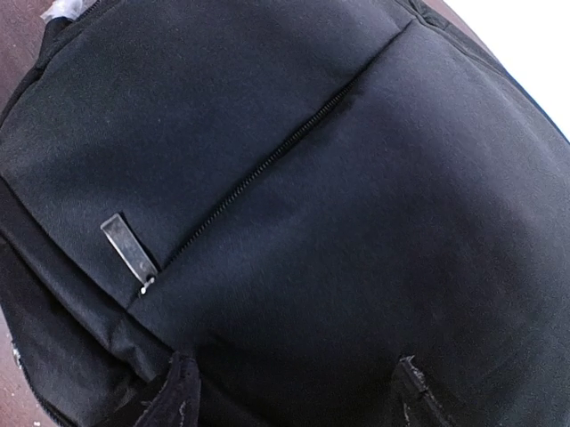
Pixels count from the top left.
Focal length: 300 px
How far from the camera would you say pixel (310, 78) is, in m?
Maybe 0.117 m.
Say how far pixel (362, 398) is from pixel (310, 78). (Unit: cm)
Somewhere around 12.2 cm.
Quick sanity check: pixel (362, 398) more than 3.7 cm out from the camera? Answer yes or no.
Yes.
